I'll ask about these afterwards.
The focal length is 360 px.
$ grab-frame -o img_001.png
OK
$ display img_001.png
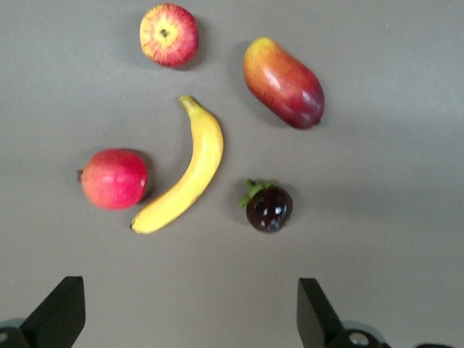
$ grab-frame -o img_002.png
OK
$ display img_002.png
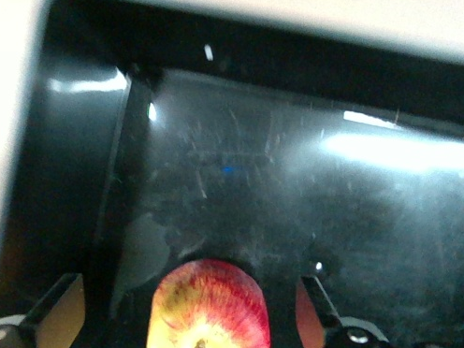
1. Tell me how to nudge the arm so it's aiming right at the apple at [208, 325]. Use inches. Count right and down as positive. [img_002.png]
[0.3, 0.7]
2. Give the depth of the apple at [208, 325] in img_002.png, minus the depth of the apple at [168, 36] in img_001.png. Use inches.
-9.0
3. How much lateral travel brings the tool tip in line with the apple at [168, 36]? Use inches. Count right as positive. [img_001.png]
-1.6
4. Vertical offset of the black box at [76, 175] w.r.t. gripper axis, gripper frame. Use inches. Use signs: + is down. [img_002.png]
-2.0
